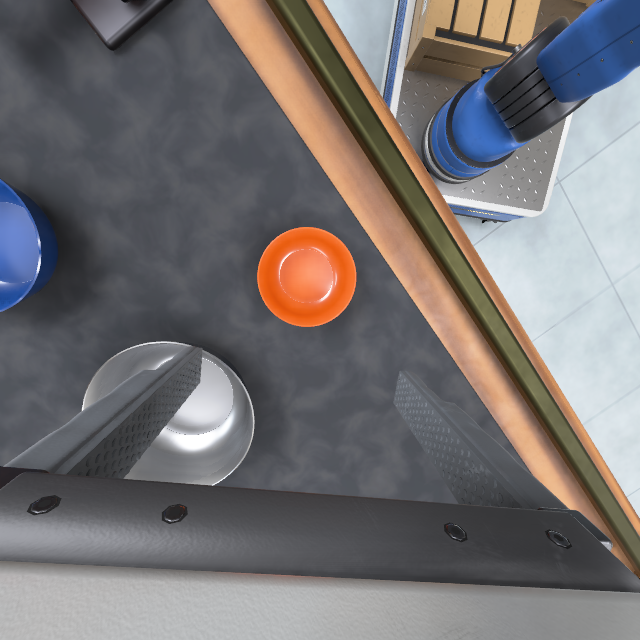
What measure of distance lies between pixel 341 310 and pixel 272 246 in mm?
109

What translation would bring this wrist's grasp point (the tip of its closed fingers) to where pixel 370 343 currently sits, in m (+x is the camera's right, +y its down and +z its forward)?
(0.082, -0.005, 0.225)

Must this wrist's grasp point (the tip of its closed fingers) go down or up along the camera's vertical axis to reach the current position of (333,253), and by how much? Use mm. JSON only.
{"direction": "up", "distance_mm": 120}

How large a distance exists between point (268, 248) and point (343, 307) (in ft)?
0.359

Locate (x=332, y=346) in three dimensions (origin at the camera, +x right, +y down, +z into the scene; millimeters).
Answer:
(17, 37, 426)

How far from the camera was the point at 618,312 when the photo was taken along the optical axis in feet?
4.357

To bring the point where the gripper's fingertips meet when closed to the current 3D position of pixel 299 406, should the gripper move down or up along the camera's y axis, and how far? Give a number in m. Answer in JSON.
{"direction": "down", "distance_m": 0.086}

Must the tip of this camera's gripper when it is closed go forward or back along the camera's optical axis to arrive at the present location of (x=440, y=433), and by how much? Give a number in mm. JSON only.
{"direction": "back", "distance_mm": 59}

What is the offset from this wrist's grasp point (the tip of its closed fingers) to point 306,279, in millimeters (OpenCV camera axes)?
(-5, -89, 195)

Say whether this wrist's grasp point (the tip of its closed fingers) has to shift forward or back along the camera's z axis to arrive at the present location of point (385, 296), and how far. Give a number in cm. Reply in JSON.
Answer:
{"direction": "forward", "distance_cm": 21.3}

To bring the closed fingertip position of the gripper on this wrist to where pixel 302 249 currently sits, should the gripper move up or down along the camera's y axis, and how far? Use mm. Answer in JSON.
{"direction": "up", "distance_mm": 126}

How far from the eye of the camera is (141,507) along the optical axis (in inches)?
2.42

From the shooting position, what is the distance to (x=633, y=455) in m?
1.476

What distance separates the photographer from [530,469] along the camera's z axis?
0.497 m

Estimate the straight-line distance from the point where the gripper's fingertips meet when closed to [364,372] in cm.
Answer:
24.7

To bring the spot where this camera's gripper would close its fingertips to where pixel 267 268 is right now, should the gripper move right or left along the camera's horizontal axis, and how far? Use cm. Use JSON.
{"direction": "left", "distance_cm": 5.1}

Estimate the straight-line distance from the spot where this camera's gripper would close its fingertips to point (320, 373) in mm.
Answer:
231

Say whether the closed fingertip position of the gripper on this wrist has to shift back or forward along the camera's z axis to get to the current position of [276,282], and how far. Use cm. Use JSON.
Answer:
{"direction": "forward", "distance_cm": 18.9}

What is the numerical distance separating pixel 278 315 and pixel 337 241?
0.358 feet

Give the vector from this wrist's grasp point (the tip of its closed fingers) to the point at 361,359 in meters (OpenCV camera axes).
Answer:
(0.070, 0.018, 0.228)
